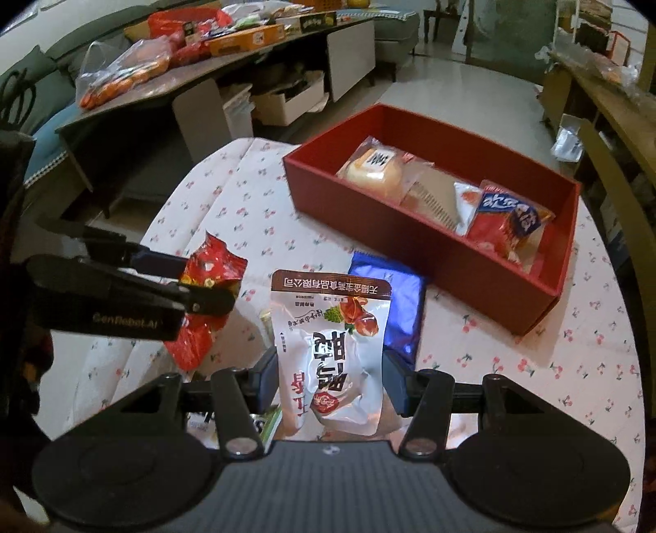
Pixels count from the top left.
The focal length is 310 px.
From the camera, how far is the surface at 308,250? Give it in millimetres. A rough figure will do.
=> 305
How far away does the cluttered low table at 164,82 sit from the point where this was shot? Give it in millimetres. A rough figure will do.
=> 447
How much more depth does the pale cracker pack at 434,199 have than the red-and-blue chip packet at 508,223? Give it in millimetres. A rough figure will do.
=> 93
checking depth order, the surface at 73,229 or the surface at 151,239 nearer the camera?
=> surface at 73,229
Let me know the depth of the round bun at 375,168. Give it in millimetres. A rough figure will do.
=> 268
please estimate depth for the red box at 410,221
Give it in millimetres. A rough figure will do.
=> 234
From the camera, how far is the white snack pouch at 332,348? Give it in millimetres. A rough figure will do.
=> 142
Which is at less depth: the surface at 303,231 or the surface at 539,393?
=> surface at 539,393
